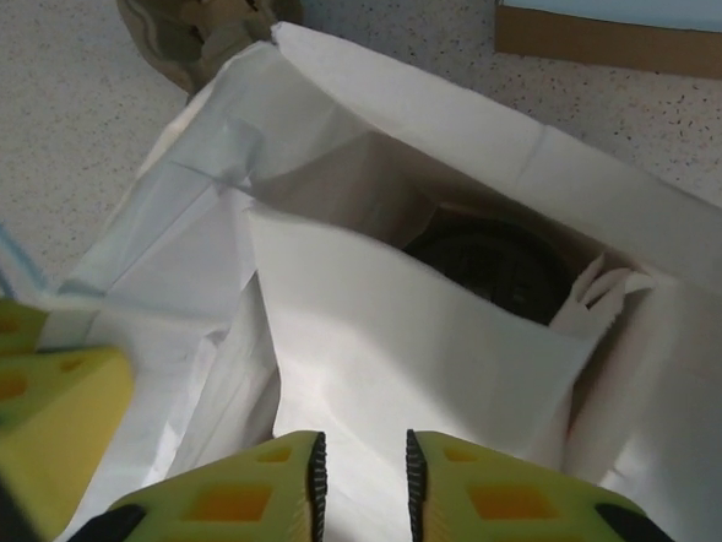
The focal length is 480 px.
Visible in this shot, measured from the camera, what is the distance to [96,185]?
0.42 meters

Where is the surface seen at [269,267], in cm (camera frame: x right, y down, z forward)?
(-2.6, -0.1, 13.4)

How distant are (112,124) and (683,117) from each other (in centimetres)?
44.1

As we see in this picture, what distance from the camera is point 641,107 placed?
0.31 meters

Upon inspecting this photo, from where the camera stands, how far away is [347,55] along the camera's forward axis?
9.4 centimetres

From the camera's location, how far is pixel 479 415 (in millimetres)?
126

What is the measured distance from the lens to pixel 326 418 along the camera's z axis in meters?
0.16

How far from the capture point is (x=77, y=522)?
0.413 feet

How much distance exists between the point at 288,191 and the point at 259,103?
31 millimetres

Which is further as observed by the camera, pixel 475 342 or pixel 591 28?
pixel 591 28

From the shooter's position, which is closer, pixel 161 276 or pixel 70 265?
pixel 161 276

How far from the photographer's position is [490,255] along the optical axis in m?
0.21

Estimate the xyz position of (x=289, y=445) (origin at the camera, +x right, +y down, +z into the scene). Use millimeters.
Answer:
(-12, 30, 82)

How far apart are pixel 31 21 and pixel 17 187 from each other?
0.16 m

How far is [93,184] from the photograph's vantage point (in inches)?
16.72

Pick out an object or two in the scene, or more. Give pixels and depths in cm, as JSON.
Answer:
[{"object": "takeout coffee", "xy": [492, 271], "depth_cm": 21.0}]

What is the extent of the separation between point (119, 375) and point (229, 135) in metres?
0.07

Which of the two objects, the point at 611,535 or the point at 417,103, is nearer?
the point at 611,535
